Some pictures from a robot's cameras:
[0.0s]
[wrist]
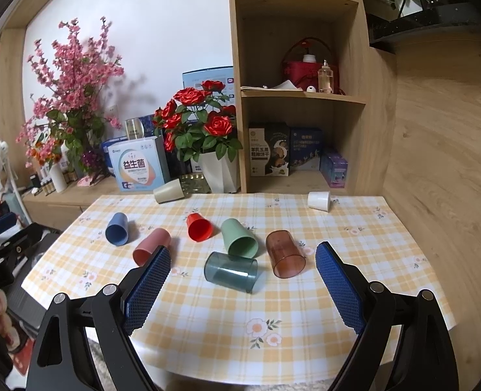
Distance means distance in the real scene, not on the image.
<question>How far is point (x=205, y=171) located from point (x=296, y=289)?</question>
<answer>Roughly 50.4 centimetres.</answer>
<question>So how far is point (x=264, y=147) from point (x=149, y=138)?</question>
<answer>Approximately 48.2 centimetres.</answer>
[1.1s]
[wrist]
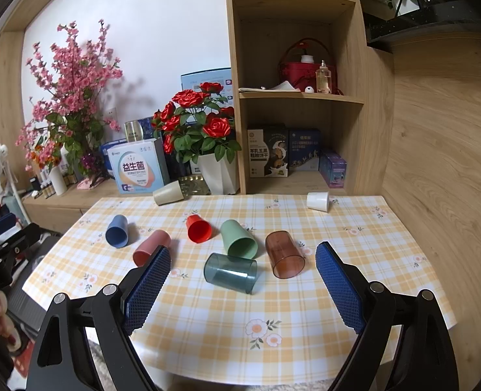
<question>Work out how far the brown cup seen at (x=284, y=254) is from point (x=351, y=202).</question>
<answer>Roughly 40.5 centimetres in a straight line.</answer>
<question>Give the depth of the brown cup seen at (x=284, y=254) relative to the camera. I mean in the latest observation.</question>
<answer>36.8 centimetres.</answer>
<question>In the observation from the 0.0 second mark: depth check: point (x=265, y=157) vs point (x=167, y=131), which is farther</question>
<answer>That's point (x=265, y=157).</answer>
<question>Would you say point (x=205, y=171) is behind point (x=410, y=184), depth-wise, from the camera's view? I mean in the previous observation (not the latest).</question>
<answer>yes</answer>
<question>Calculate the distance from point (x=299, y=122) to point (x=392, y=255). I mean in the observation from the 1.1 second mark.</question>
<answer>The distance is about 70.4 centimetres.</answer>
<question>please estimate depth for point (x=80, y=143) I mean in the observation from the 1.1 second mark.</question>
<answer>Close to 88.9 centimetres.</answer>
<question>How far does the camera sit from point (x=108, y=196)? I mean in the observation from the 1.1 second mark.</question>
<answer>Point (x=108, y=196) sits about 87.3 centimetres away.</answer>
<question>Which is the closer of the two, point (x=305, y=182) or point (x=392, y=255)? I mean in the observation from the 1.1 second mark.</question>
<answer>It's point (x=392, y=255).</answer>
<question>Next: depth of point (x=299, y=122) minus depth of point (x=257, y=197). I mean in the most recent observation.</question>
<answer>18.1 centimetres, approximately.</answer>
